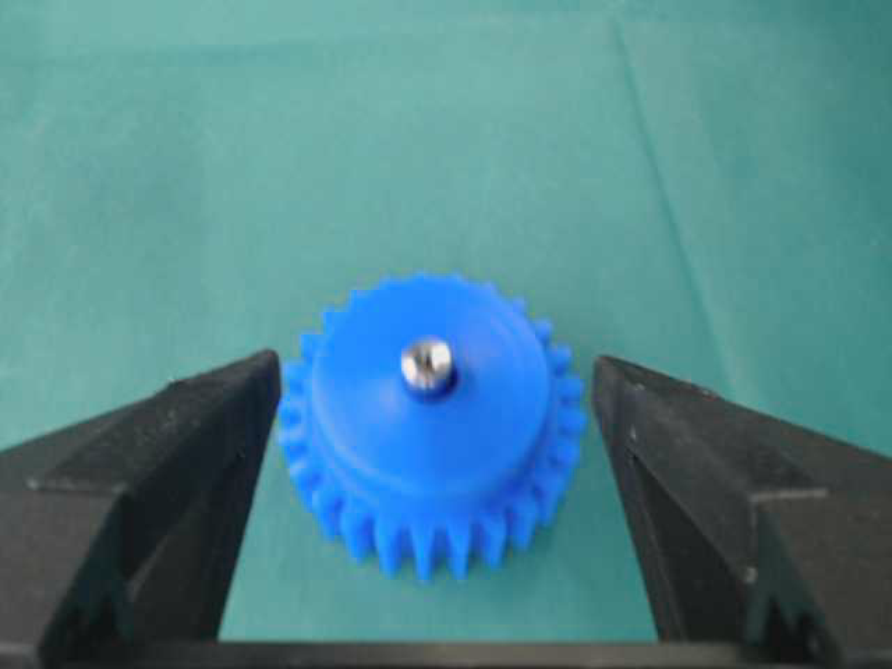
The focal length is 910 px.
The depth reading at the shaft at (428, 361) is 22cm.
